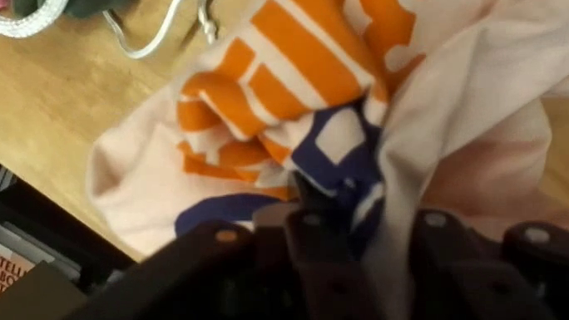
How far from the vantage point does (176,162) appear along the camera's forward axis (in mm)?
164

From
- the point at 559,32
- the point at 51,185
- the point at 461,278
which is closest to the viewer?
the point at 461,278

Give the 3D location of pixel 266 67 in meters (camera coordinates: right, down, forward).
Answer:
(-0.004, -0.022, 0.145)

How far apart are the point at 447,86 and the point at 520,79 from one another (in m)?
0.02

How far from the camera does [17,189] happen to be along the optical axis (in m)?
1.08

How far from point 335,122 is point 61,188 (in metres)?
0.45

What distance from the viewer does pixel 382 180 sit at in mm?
138

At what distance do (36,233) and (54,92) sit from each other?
62.7 centimetres

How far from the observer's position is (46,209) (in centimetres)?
108.4

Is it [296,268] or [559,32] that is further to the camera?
[559,32]

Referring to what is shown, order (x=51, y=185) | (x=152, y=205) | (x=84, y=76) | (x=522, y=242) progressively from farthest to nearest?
(x=51, y=185)
(x=84, y=76)
(x=152, y=205)
(x=522, y=242)

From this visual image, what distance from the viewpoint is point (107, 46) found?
0.48 metres

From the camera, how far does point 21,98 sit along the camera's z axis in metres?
0.52

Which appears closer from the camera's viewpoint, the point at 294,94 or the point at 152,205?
the point at 294,94

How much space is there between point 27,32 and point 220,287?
0.37m

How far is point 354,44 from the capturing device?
0.14 meters

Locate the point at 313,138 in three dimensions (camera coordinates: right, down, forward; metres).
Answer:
(0.006, -0.005, 0.144)

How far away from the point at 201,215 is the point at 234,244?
39 mm

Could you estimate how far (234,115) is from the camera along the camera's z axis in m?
0.15

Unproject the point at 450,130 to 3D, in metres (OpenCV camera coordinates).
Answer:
(0.038, -0.007, 0.146)

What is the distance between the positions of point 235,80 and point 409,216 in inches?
2.03

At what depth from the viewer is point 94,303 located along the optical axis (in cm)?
10.0

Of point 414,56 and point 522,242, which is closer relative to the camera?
point 522,242
